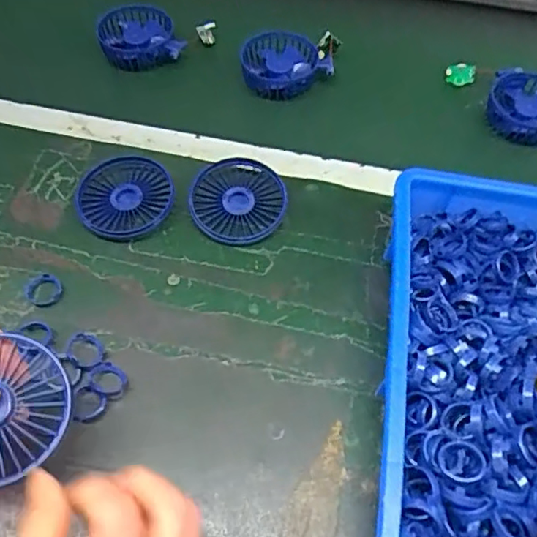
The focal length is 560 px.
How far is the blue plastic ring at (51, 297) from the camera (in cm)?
47.1
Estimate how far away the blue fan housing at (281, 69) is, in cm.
66.9
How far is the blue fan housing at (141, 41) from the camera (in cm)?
70.2
